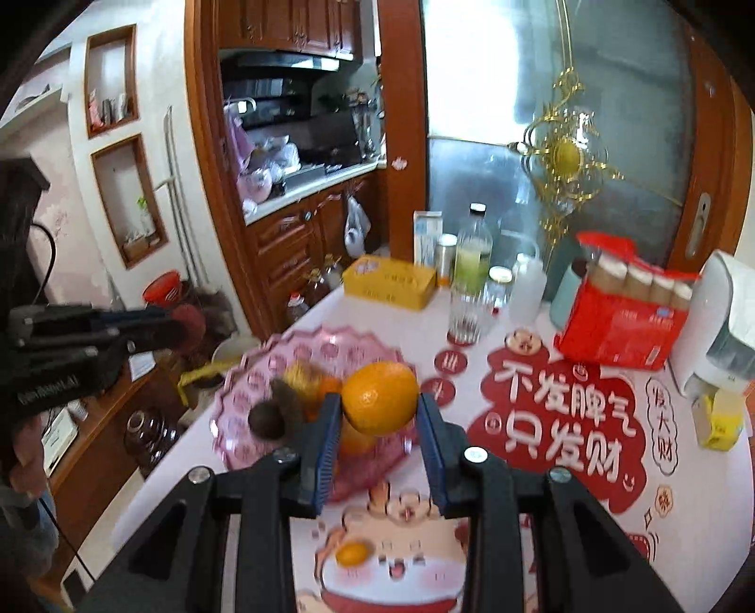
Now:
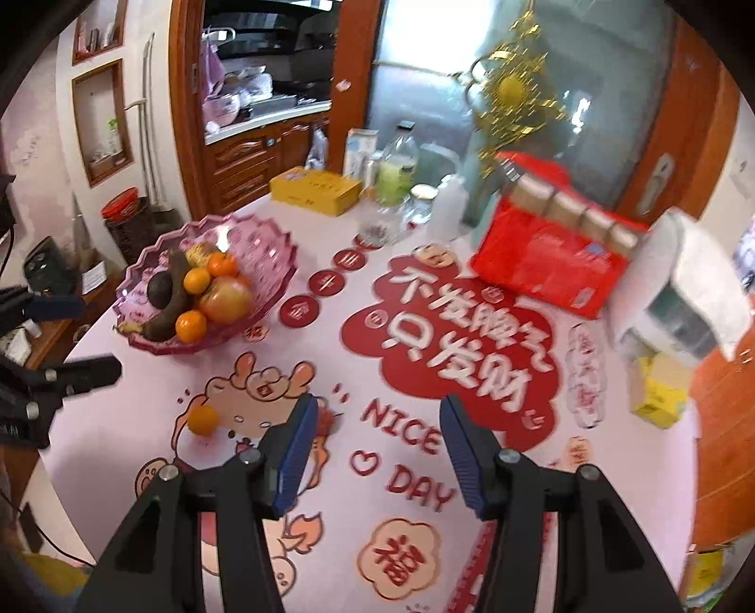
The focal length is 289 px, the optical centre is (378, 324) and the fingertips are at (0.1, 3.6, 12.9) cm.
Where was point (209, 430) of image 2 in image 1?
[362, 563]
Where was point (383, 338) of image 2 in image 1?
[504, 442]
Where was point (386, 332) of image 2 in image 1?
[505, 435]
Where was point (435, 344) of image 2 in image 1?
[546, 436]
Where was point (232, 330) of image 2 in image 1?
[364, 461]
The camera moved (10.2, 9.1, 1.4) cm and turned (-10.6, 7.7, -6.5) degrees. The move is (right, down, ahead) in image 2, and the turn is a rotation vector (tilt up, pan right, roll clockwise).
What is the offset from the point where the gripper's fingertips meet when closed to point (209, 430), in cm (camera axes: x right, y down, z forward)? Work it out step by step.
Same point in image 1: (362, 563)
Lens distortion: too large to triangulate
Depth by eye ≈ 25.3 cm
Right of the camera ≈ -17.9 cm
Down from the camera ≈ 11.2 cm
Offset = (right, down, depth) − fingertips = (-17.9, 11.2, 25.3) − (0.1, 3.6, 12.9) = (-18.0, 7.6, 12.4) cm
Between the fingers? no
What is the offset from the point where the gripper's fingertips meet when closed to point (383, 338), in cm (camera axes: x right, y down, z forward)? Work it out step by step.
Same point in image 1: (504, 442)
Lens distortion: too large to triangulate
Depth by eye ≈ 37.9 cm
Right of the camera = (x − centre x) × depth / focal length = (383 − 378) × 37.9 / 289 = 0.7 cm
Down from the camera = (y − centre y) × depth / focal length = (338 − 324) × 37.9 / 289 = 1.8 cm
Offset = (right, down, depth) − fingertips = (0.7, 1.8, 37.9) − (0.1, 3.6, 12.9) = (0.6, -1.8, 25.0) cm
Between the fingers? no
